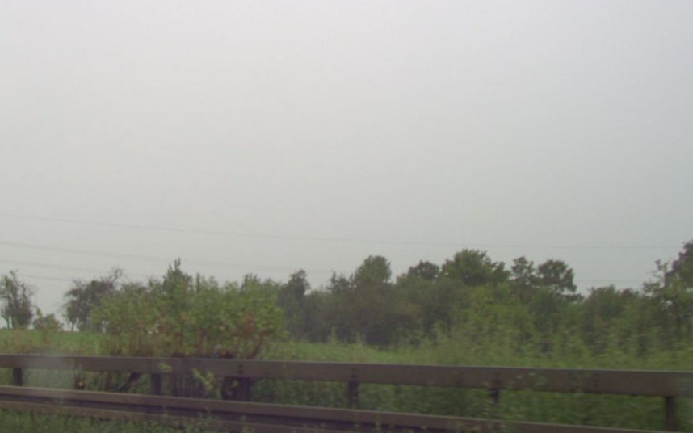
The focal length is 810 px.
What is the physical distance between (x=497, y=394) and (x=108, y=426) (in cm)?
430

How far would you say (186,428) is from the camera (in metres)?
7.92

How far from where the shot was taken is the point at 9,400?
31.8ft

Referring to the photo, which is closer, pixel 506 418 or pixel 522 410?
pixel 506 418

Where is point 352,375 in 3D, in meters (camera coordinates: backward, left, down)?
(-7.42, -0.05, 1.42)

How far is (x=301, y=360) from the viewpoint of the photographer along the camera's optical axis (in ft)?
29.1

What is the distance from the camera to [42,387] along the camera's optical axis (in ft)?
33.7

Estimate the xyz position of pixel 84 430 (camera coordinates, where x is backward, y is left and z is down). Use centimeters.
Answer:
(-890, 305, 241)

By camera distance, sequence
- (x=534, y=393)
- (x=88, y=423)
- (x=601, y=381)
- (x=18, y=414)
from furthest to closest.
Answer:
1. (x=18, y=414)
2. (x=88, y=423)
3. (x=534, y=393)
4. (x=601, y=381)

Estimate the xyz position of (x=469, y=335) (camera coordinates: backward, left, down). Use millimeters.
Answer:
(-7695, -1115, 1077)

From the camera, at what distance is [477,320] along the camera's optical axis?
7593 mm

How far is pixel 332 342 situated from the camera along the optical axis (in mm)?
8779

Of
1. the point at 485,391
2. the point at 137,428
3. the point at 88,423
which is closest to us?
the point at 485,391

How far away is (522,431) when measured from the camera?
626 centimetres

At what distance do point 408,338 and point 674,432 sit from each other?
3321mm

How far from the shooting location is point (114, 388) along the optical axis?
9.23m

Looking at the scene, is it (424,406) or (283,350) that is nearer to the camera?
(424,406)

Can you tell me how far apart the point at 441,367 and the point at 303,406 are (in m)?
1.32

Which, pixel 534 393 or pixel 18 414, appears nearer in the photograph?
pixel 534 393

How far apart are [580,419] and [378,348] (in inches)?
105

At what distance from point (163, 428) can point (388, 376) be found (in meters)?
2.55

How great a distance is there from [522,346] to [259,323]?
2753mm

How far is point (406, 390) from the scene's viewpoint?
343 inches
